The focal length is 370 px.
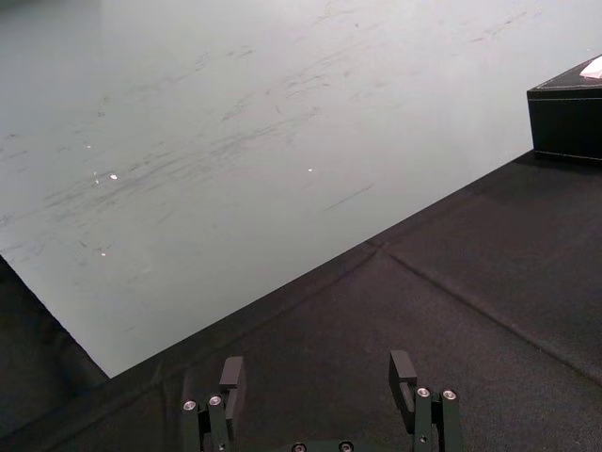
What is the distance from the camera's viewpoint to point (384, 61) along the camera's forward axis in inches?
26.48

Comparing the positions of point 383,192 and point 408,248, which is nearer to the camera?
point 408,248

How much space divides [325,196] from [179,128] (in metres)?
0.285

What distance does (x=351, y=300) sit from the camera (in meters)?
0.461

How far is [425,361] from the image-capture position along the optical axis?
331 mm

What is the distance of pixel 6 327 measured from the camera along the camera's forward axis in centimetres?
55.6

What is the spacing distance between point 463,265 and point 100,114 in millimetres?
564

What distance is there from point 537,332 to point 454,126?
558mm

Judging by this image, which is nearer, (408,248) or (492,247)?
(492,247)

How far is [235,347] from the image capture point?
47.4 cm

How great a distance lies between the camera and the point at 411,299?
1.359 ft

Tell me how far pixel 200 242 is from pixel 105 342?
24.9cm

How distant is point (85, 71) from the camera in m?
0.558

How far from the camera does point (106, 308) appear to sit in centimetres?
65.3

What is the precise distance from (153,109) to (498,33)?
0.660m

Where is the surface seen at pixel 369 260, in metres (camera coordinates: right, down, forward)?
(0.091, 0.048, 0.522)

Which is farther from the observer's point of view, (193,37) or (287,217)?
(287,217)

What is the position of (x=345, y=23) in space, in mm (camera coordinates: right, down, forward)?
(71, -348, 635)

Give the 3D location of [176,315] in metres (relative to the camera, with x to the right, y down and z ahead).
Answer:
(-0.237, 0.167, 0.691)

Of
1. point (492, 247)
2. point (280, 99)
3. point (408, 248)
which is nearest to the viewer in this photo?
point (492, 247)

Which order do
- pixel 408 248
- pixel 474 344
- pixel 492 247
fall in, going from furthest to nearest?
pixel 408 248, pixel 492 247, pixel 474 344

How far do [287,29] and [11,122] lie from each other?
448 mm

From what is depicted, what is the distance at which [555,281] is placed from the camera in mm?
332
